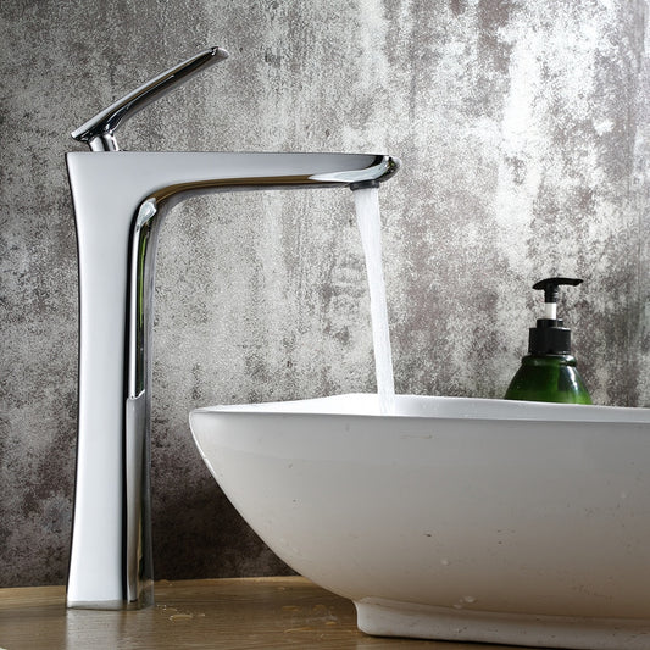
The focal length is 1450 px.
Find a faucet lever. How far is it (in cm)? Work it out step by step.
Position in the image: (140, 100)
Edges: (79, 140), (221, 48)
Apparent size = √((221 - 79)² + (140 - 48)²) = 169 px
True size ≈ 10.9 cm
Depth = focal length × true size / apparent size = 1450 × 10.9 / 169 = 93.5 cm
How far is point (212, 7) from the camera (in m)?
1.05
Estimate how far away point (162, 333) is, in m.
1.02
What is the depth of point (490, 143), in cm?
112.7
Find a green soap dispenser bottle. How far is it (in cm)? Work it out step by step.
Position in the image: (549, 356)
Edges: (546, 400), (554, 278)
Apparent size = √((554 - 546)² + (400 - 278)²) = 122 px
True size ≈ 8.9 cm
Depth = focal length × true size / apparent size = 1450 × 8.9 / 122 = 105.8 cm
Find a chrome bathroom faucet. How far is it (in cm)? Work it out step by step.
Position in the image: (125, 316)
Edges: (76, 604), (212, 48)
Apparent size = √((212 - 76)² + (604 - 48)²) = 572 px
True size ≈ 35.7 cm
Depth = focal length × true size / apparent size = 1450 × 35.7 / 572 = 90.5 cm
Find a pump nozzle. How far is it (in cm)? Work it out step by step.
Position in the image: (550, 321)
Edges: (546, 353), (555, 278)
Apparent size = √((555 - 546)² + (353 - 278)²) = 76 px
True size ≈ 5.5 cm
Depth = focal length × true size / apparent size = 1450 × 5.5 / 76 = 104.9 cm
